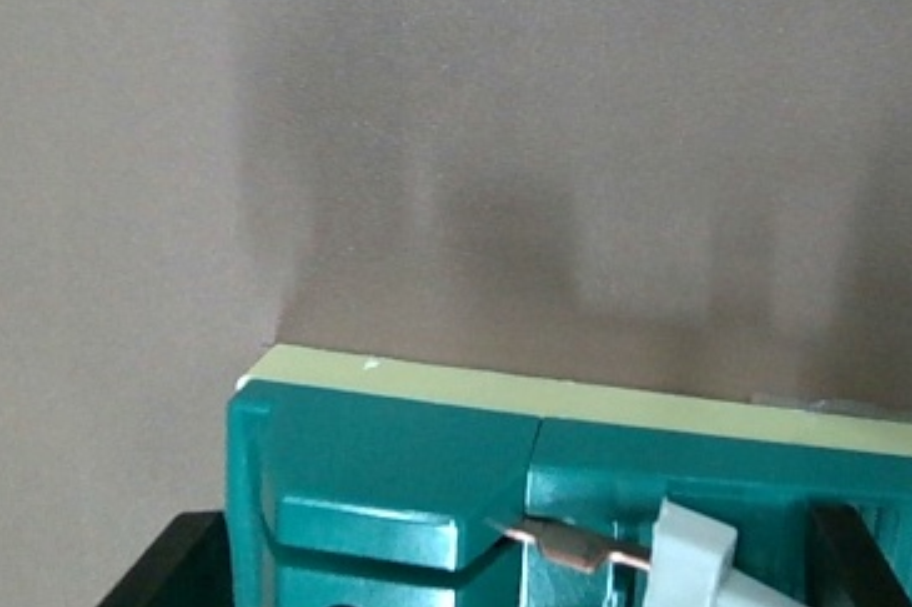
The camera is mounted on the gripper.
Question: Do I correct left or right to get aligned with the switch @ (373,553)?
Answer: Pretty sure it's left.

